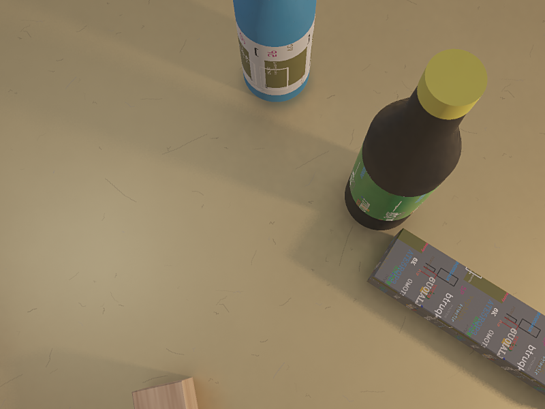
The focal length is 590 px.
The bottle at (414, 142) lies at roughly 33.4 centimeters from the camera.
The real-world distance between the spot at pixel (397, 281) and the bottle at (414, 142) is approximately 15.4 centimeters.
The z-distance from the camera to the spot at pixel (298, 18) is 41.2 centimeters.
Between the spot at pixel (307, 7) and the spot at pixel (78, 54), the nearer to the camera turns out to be the spot at pixel (307, 7).
